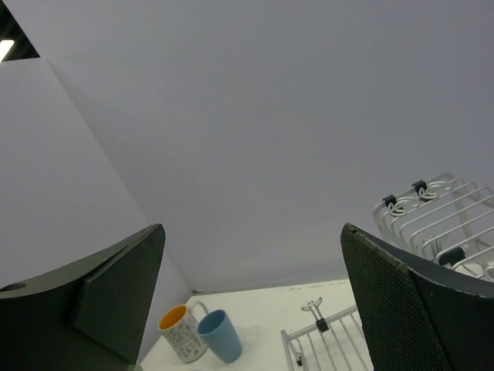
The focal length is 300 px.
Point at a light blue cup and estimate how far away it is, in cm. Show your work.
Pixel: (217, 331)
Opposite edges: (207, 344), (235, 330)
Size in the image = sqrt((235 - 207)^2 + (344 - 330)^2) = 31 px
Real size ≈ 6.9 cm
Distance = focal length * real size / size in the image = 300 * 6.9 / 31 = 66.8 cm
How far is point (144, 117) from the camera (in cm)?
87.2
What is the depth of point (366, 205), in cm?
71.7
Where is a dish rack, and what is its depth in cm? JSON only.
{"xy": [461, 241], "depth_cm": 56.8}
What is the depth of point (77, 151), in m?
0.934
